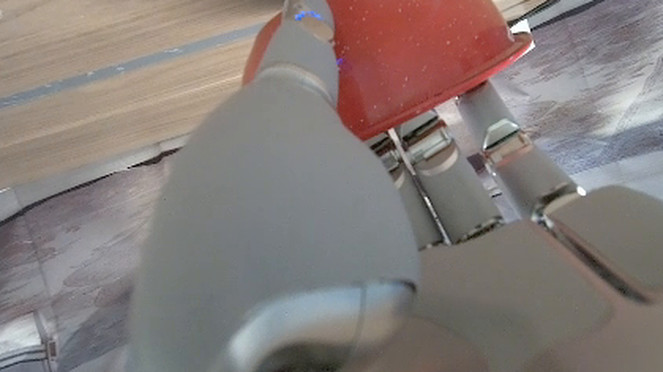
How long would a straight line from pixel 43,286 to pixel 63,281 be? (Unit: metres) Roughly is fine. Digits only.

0.03

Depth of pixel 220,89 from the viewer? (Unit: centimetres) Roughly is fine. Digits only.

44

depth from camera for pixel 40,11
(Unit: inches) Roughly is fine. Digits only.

9

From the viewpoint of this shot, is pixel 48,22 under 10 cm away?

nope

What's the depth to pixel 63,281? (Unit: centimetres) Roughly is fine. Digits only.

60

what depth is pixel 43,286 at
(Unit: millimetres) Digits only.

604

